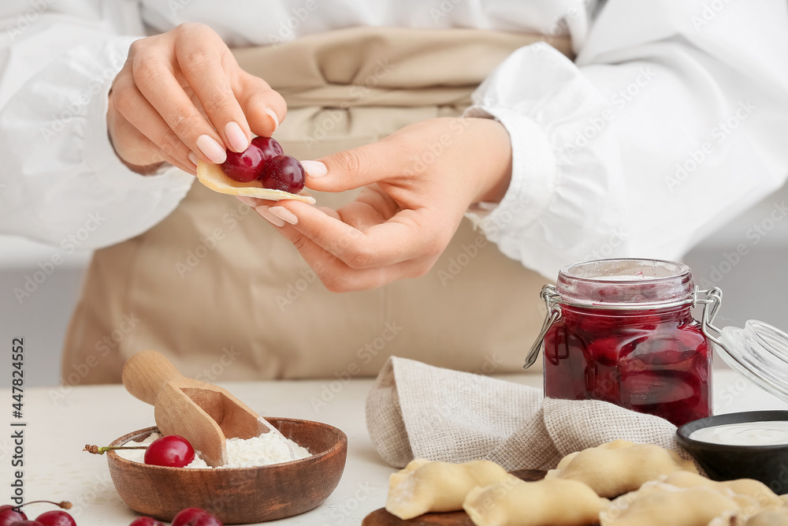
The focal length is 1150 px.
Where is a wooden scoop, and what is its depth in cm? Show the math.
Position in the image: (191, 406)
Edge pixels: (125, 365), (291, 453)
Size in pixels = √((291 − 125)² + (453 − 365)²) = 188 px
Real size ≈ 10.2 cm
Distance = focal length × real size / size in pixels = 1150 × 10.2 / 188 = 62.4 cm
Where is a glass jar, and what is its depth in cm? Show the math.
Position in the image: (628, 338)
Edge pixels: (543, 289), (710, 387)
Size in pixels = √((710 − 543)² + (387 − 289)²) = 194 px
Real size ≈ 10.0 cm
Distance = focal length × real size / size in pixels = 1150 × 10.0 / 194 = 59.3 cm
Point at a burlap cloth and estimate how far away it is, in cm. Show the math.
Position in the image: (492, 420)
Edge pixels: (366, 408), (674, 437)
Size in pixels = √((674 − 366)² + (437 − 408)²) = 309 px
Real size ≈ 17.4 cm
Distance = focal length × real size / size in pixels = 1150 × 17.4 / 309 = 64.8 cm
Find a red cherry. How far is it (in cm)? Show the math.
Position in the image: (169, 452)
Edge pixels: (145, 453), (194, 451)
Size in pixels = √((194 − 145)² + (453 − 451)²) = 49 px
Real size ≈ 2.4 cm
Distance = focal length × real size / size in pixels = 1150 × 2.4 / 49 = 56.3 cm
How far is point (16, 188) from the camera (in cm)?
85.3
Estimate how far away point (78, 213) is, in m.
0.867
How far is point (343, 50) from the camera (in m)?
0.864
